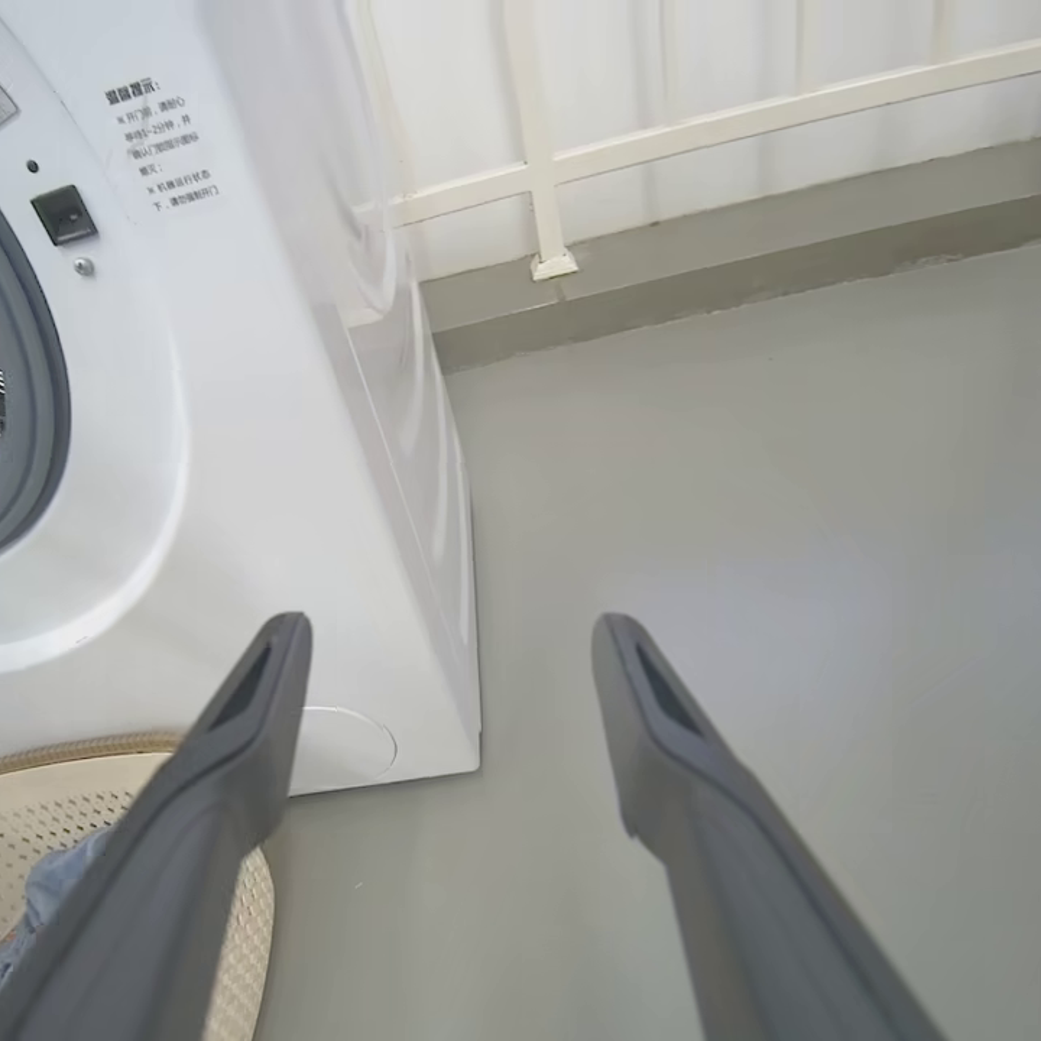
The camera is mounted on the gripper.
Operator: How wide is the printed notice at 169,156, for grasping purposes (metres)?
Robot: 0.032 metres
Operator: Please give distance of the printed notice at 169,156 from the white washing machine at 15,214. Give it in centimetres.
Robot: 8.4 centimetres
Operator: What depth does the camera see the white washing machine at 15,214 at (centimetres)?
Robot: 30.7 centimetres
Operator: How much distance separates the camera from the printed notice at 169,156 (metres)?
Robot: 0.277 metres
